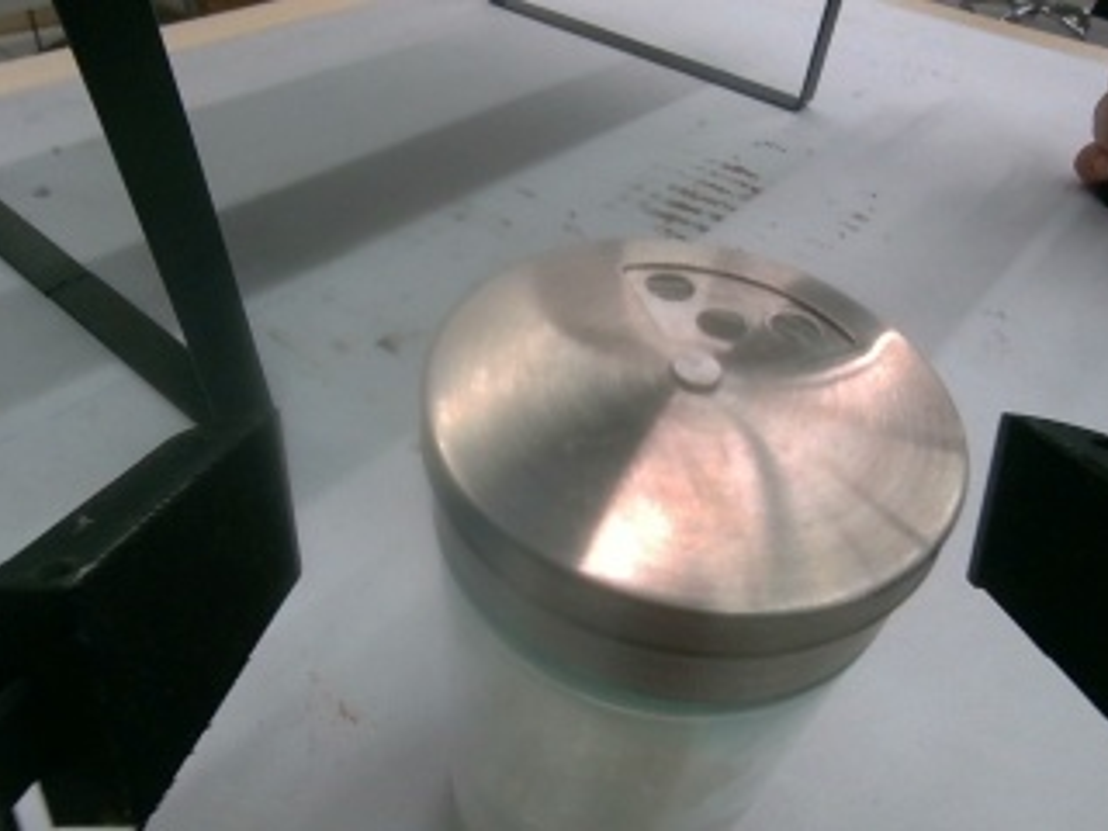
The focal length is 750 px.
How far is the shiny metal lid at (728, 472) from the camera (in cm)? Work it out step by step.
Real span ≈ 4.4 cm
Opposite edges: (431, 472), (964, 472)
Span in the image = 964 - 431 = 533 px
Depth = focal length · real span / span in the image = 750 · 4.4 / 533 = 6.2 cm
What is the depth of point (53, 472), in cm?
18.1
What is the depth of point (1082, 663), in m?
0.078
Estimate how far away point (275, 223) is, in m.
0.265
